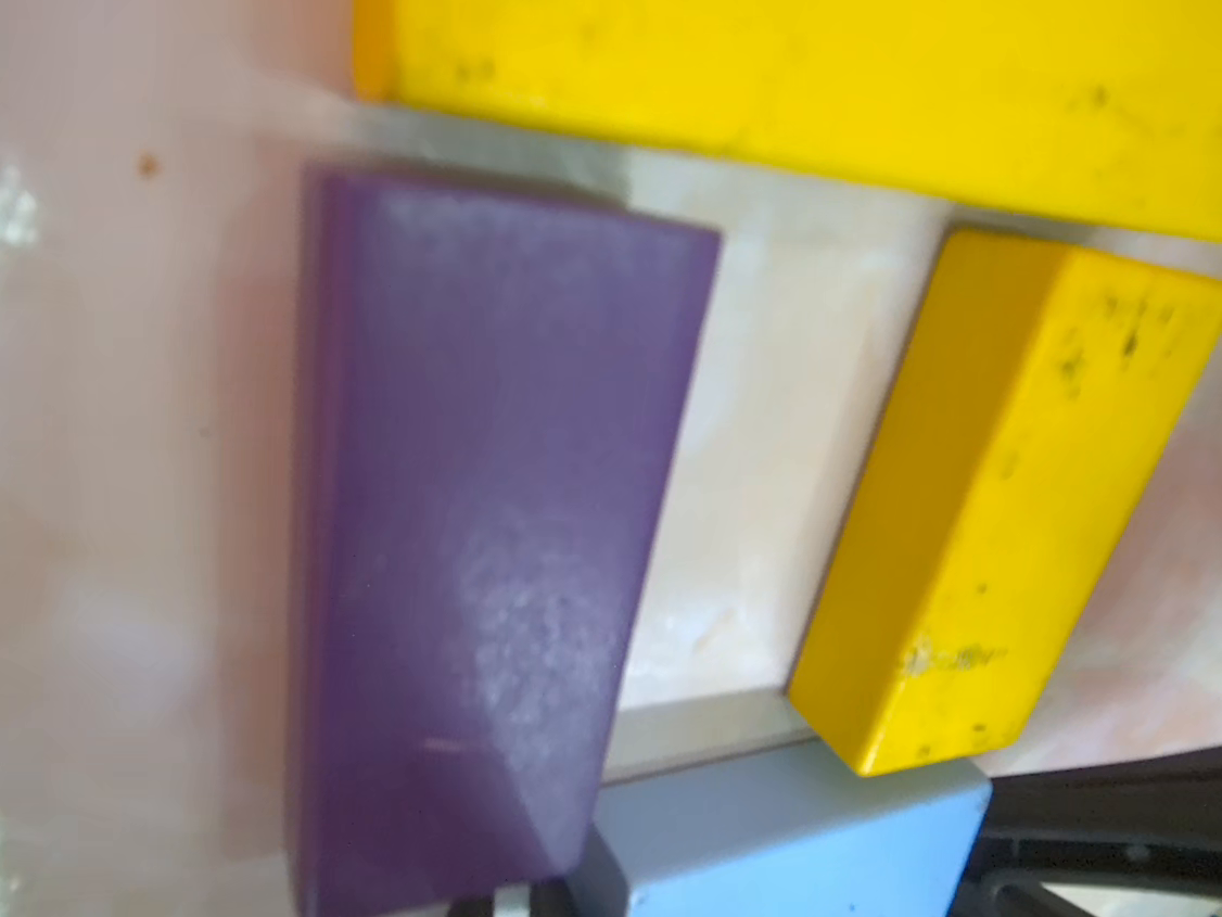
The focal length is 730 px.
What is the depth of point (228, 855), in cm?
7.7
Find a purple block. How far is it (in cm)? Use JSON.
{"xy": [469, 538], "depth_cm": 5.5}
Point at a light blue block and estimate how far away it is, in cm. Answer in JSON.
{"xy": [783, 877], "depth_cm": 8.7}
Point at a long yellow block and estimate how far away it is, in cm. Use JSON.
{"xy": [873, 28], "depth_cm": 5.0}
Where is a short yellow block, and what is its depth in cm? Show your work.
Pixel: (1009, 493)
Edges: (907, 769), (1097, 251)
Apparent size = sqrt((1097 - 907)^2 + (769 - 251)^2) = 552 px
Real size ≈ 5.8 cm
Depth = focal length * real size / apparent size = 730 * 5.8 / 552 = 7.7 cm
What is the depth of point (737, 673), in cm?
9.5
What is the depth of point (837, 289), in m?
0.076
